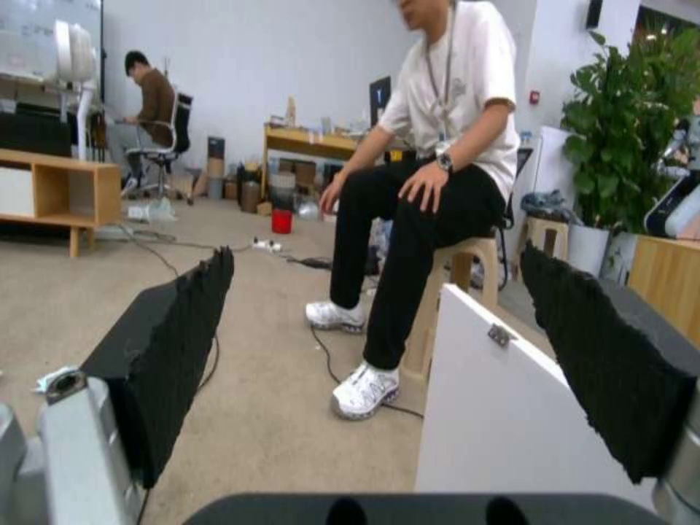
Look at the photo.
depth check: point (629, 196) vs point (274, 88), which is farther Point (274, 88) is farther.
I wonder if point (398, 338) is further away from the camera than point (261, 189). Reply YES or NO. NO
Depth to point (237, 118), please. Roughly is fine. Roughly 15 ft.
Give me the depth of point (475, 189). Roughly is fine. Point (475, 189) sits about 4 ft away.
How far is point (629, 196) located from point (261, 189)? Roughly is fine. The distance is about 12 ft.
